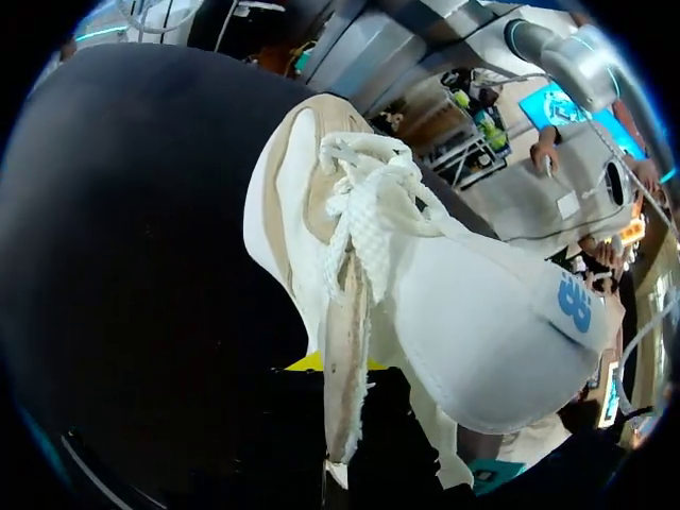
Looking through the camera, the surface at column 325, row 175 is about 4 in away.
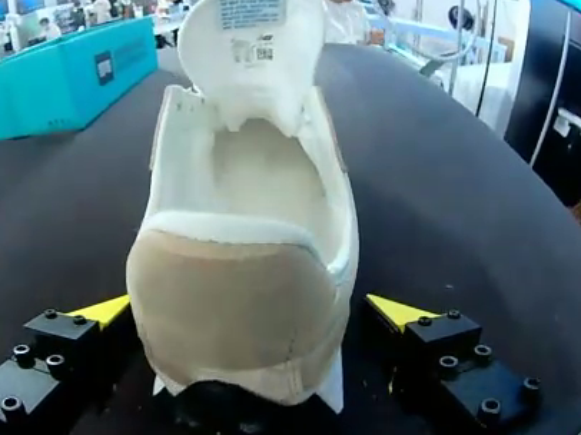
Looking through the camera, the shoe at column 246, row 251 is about 2 in away.
